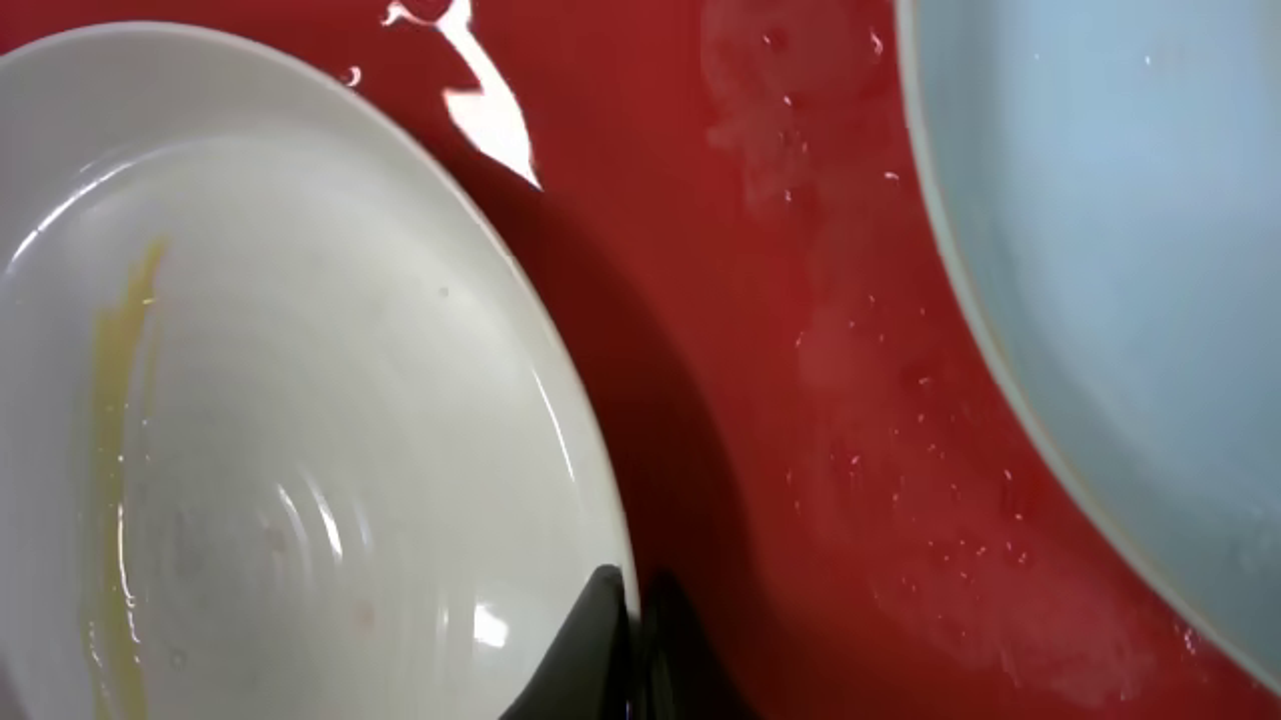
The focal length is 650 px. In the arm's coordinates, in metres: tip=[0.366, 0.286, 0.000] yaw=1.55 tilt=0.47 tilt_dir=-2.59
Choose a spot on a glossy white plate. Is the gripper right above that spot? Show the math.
Glossy white plate: pixel (367, 533)
Where the gripper would land: (644, 579)
Offset right in the image: about -0.049 m
Offset up in the image: about 0.004 m
Image right, in the arm's axes = (cos(yaw), sin(yaw)) = (cos(1.55), sin(1.55)) = (0.021, 1.000)
Image up, in the arm's axes = (-sin(yaw), cos(yaw)) = (-1.000, 0.021)
Move = offset right * image right + offset up * image up = -0.049 * (0.021, 1.000) + 0.004 * (-1.000, 0.021) = (-0.005, -0.049) m
New position = tip + move = (0.366, 0.286) + (-0.005, -0.049) = (0.361, 0.237) m
Length of the move = sqrt((-0.005)^2 + (-0.049)^2) = 0.049 m
Lined up (within 0.02 m)? 0.049 >= 0.02, so no
